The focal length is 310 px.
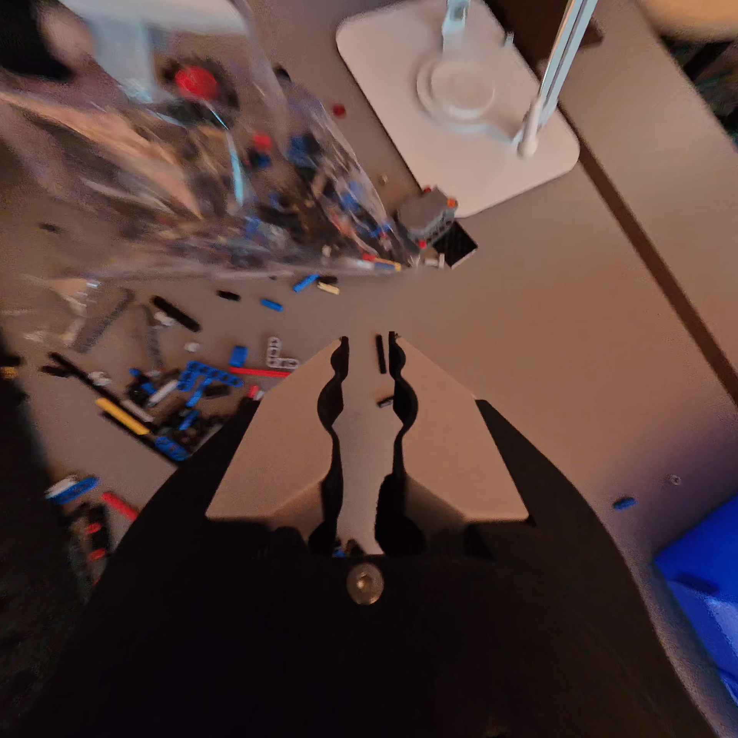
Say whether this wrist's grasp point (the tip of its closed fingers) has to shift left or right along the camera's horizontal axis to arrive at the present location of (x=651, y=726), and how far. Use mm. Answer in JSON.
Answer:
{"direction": "right", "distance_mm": 33}

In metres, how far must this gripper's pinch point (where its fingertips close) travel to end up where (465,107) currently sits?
0.28

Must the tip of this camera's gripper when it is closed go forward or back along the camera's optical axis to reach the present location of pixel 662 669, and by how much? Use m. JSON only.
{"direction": "back", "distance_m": 0.108}

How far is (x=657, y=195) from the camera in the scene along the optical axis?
305mm

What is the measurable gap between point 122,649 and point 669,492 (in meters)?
0.35

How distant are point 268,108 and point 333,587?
238mm

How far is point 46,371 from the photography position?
0.21 metres

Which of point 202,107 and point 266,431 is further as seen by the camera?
point 202,107

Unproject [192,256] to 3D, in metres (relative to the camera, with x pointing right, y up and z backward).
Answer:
(-0.137, 0.088, -0.240)

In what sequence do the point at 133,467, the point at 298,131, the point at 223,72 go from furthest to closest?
the point at 223,72 > the point at 133,467 > the point at 298,131

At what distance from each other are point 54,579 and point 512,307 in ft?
1.21

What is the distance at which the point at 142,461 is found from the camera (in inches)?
8.46

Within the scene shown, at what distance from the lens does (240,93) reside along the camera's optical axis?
0.25m

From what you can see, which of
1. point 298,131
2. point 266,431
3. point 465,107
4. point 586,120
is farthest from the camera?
point 586,120

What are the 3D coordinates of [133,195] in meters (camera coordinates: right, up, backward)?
(-0.117, 0.087, -0.154)

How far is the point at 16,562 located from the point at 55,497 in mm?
36

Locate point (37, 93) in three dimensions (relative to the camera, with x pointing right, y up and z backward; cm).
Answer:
(-14.2, 11.8, -13.3)

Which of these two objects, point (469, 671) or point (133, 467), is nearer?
point (469, 671)

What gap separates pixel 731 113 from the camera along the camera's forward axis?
1082mm

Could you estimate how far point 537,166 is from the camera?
0.29 metres

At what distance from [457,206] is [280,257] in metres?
0.15

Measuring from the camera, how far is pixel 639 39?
34.0 cm

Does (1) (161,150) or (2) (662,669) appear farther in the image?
(1) (161,150)

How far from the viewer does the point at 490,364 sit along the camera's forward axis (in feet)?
0.84

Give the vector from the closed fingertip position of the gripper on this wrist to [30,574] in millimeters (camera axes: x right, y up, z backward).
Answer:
(-198, -135, -28)

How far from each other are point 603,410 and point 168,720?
311 millimetres

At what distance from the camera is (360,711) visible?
1.49 inches
